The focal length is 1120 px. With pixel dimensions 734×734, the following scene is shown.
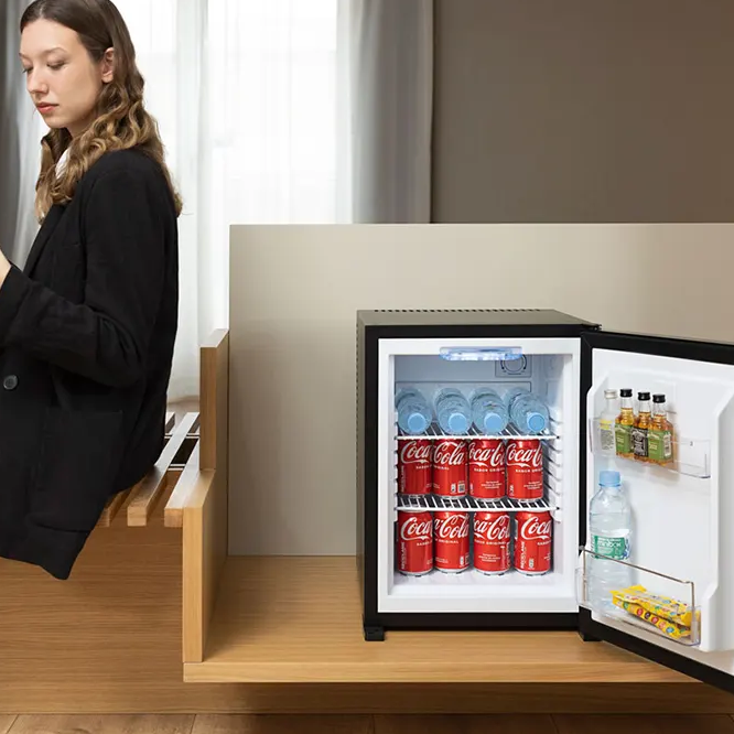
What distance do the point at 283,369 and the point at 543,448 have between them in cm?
62

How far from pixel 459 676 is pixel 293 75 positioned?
470cm

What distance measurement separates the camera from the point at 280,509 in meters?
2.51

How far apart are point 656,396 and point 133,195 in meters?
0.92

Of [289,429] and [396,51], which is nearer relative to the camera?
[289,429]

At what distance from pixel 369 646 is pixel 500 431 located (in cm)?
48

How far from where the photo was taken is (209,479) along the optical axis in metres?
2.03

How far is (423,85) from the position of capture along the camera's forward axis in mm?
5964

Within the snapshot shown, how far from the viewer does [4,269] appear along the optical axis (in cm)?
174

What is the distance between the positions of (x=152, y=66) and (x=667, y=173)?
287 cm

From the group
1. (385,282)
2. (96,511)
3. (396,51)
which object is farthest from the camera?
(396,51)

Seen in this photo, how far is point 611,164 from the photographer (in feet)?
20.1

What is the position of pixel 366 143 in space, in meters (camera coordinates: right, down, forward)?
(0.00, -1.20, 6.02)

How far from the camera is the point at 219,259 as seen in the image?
6163mm

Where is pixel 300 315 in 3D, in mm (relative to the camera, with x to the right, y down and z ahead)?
(-147, -113, 2468)

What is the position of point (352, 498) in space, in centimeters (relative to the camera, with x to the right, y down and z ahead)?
(-3, 30, 252)

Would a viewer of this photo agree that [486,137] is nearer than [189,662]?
No

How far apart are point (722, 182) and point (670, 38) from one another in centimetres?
83

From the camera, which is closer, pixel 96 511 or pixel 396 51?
pixel 96 511

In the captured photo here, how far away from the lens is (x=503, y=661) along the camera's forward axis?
1.91 m

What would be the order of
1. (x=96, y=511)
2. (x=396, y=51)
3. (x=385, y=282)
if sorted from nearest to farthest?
(x=96, y=511) < (x=385, y=282) < (x=396, y=51)

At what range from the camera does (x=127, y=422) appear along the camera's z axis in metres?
1.94

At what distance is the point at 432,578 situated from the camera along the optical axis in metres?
2.14
